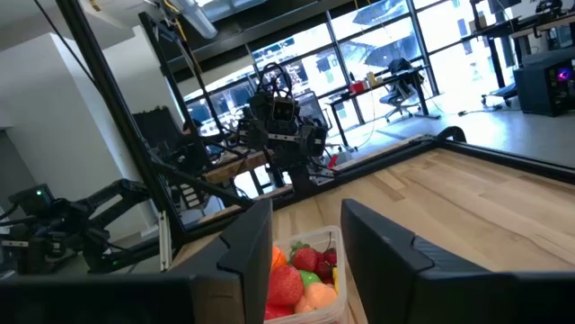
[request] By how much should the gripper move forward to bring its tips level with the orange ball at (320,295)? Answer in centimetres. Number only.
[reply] 15.1
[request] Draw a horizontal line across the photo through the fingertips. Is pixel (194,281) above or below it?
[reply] below
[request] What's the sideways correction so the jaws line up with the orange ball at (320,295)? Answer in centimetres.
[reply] right by 2.5
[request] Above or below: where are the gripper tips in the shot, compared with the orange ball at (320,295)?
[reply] above
